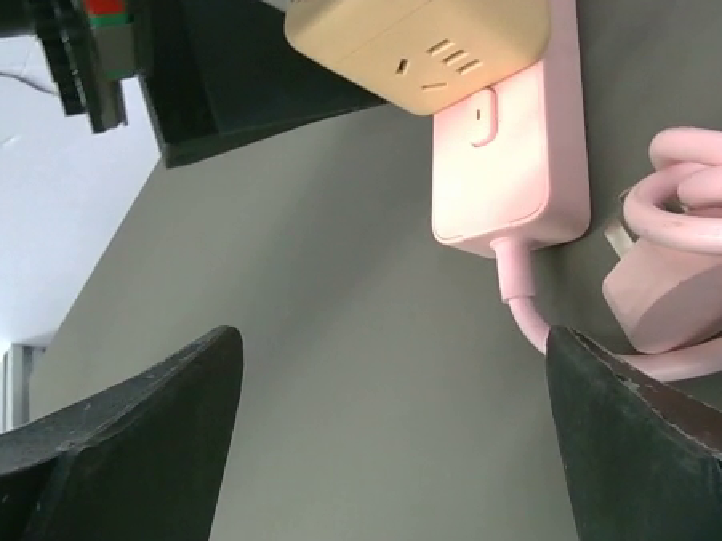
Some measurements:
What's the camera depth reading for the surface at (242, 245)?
34.2 centimeters.
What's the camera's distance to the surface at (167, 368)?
11.5 centimeters.
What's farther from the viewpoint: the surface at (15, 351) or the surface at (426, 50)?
The surface at (15, 351).
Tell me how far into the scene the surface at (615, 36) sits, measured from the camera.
19.3 centimeters.
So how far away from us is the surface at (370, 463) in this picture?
23.2 centimeters.
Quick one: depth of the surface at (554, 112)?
17.8 centimeters.
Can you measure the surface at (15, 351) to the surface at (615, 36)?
61.4 centimeters.
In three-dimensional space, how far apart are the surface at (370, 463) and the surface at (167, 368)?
13.4 centimeters.
